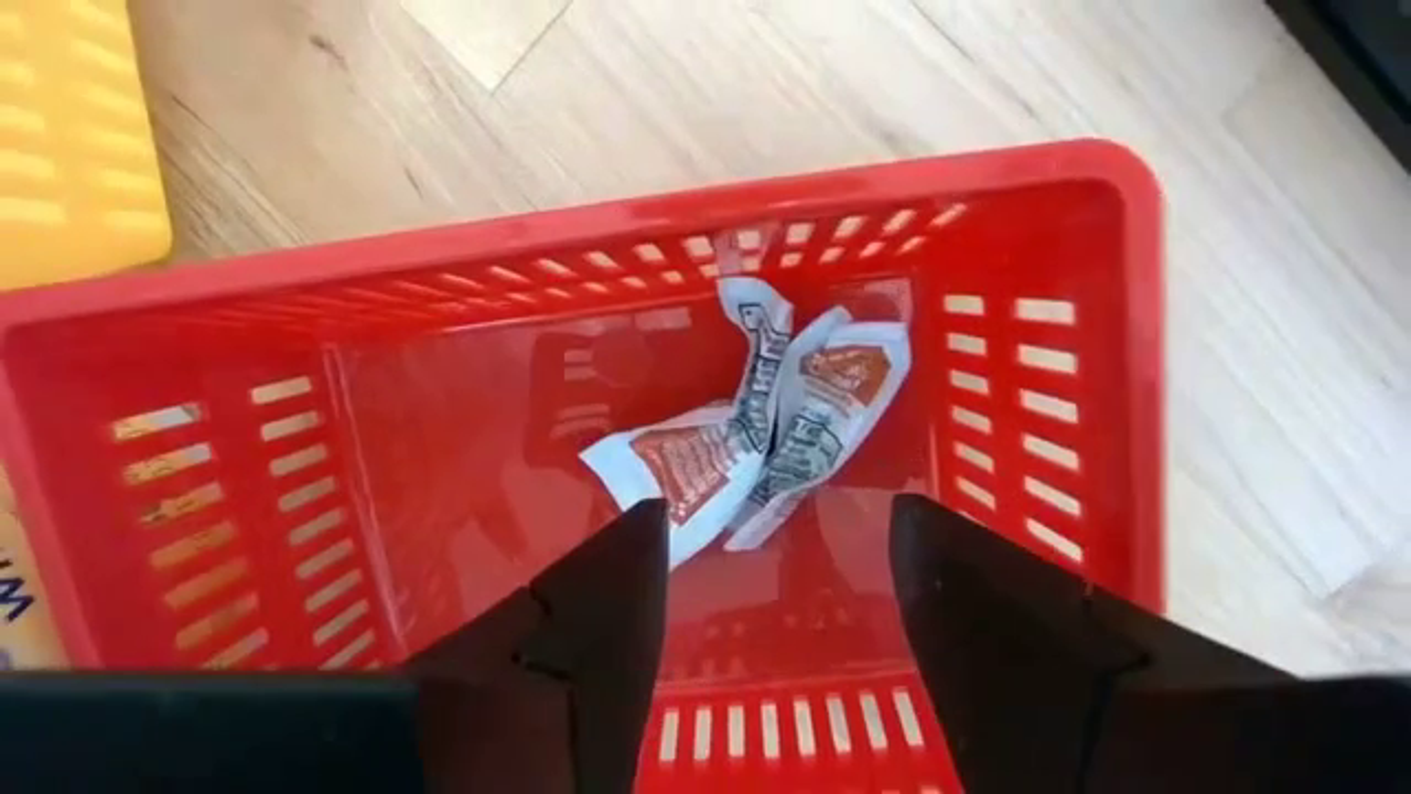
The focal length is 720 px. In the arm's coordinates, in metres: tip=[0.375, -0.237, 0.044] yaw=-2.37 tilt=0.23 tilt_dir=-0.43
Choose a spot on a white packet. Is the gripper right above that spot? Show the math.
White packet: pixel (841, 387)
Where the gripper would land: (774, 475)
Gap right in the image ~ 0.012 m
Gap up in the image ~ 0.017 m
Image right, in the arm's axes = (cos(yaw), sin(yaw)) = (cos(-2.37), sin(-2.37)) = (-0.717, -0.697)
Image up, in the arm's axes = (-sin(yaw), cos(yaw)) = (0.697, -0.717)
Move = gap right * image right + gap up * image up = 0.012 * (-0.717, -0.697) + 0.017 * (0.697, -0.717) = (0.003, -0.021) m
New position = tip + move = (0.375, -0.237) + (0.003, -0.021) = (0.378, -0.258) m
Distance to move = sqrt(0.003**2 + (-0.021)**2) = 0.021 m
Lined up (within 0.02 m)? 0.021 >= 0.02, so no
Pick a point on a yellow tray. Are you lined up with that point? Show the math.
Yellow tray: pixel (84, 228)
Where the gripper would land: (774, 475)
Gap right in the image ~ -0.119 m
Gap up in the image ~ 0.046 m
Image right, in the arm's axes = (cos(yaw), sin(yaw)) = (cos(-2.37), sin(-2.37)) = (-0.717, -0.697)
Image up, in the arm's axes = (-sin(yaw), cos(yaw)) = (0.697, -0.717)
Move = gap right * image right + gap up * image up = -0.119 * (-0.717, -0.697) + 0.046 * (0.697, -0.717) = (0.117, 0.050) m
New position = tip + move = (0.375, -0.237) + (0.117, 0.050) = (0.492, -0.187) m
Distance to move = sqrt(0.117**2 + 0.050**2) = 0.127 m
Lined up (within 0.02 m)? 0.127 >= 0.02, so no
